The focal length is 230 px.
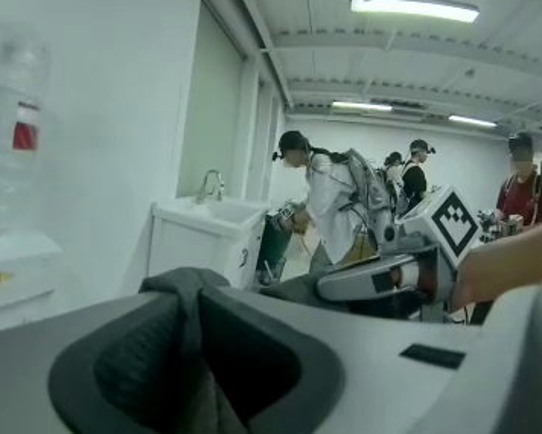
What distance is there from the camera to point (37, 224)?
50.7 cm

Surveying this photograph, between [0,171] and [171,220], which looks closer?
[0,171]

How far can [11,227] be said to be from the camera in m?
0.292

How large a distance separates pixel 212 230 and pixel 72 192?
0.661 meters

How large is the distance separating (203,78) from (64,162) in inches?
59.07

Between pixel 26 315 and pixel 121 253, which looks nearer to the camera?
pixel 26 315

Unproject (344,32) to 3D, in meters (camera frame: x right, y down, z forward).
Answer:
(1.107, -2.179, 2.430)

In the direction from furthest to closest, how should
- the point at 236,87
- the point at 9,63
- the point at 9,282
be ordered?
the point at 236,87 > the point at 9,282 > the point at 9,63

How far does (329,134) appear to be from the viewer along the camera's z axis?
5.269 m

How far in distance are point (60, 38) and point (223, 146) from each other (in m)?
2.024

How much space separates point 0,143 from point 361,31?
11.335 ft

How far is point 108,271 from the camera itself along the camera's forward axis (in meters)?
0.916

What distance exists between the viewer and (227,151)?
8.309 feet

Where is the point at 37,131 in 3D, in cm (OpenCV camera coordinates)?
(-49.2, -16.8, 29.7)

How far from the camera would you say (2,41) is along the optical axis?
137 mm

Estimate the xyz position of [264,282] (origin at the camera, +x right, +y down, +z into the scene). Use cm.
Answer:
(-5.0, 64.5, 234.8)

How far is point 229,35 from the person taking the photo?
201.2cm

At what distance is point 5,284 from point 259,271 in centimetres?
222.6

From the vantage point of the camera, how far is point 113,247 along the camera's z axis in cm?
91.1

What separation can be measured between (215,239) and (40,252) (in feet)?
2.702

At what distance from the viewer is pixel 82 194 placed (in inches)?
26.39

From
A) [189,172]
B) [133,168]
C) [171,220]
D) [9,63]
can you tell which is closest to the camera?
[9,63]

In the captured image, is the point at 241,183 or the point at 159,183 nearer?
the point at 159,183
